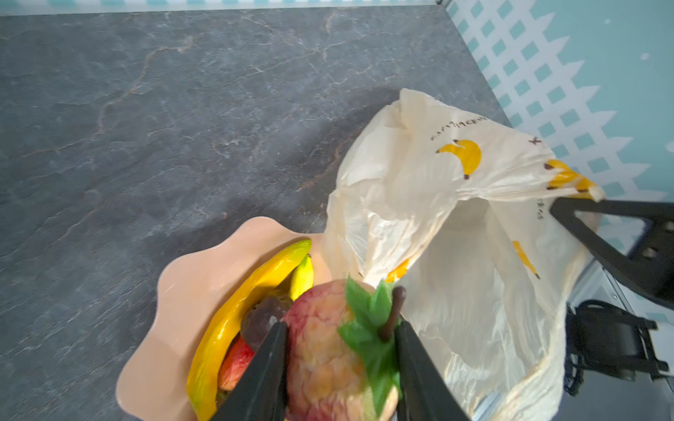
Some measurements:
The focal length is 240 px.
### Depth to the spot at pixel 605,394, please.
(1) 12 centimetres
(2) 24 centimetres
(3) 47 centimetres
3

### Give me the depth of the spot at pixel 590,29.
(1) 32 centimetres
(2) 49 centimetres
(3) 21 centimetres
2

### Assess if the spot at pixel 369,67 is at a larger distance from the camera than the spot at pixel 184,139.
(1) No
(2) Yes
2

